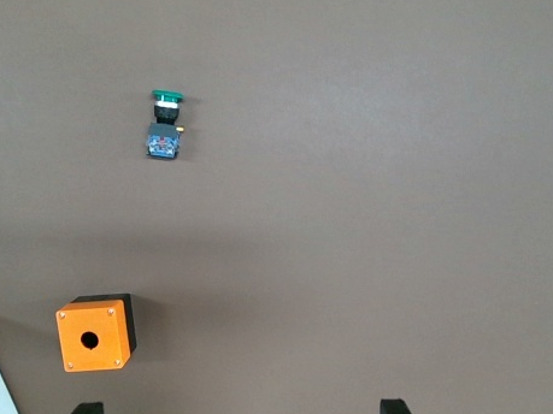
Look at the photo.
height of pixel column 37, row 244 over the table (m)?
0.000 m
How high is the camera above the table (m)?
0.592 m
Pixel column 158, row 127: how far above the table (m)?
0.025 m
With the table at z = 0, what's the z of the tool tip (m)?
0.441 m
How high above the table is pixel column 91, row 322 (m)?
0.064 m
